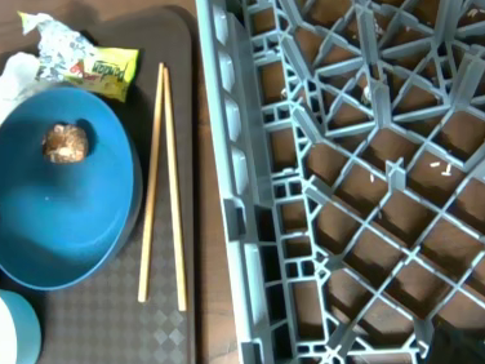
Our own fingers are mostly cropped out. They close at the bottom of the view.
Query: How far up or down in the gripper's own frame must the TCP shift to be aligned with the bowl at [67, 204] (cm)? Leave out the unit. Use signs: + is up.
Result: -11.5
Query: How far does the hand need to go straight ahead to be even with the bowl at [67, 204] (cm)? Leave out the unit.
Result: 34.7
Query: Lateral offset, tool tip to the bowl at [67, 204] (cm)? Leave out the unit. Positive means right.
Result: -16.3
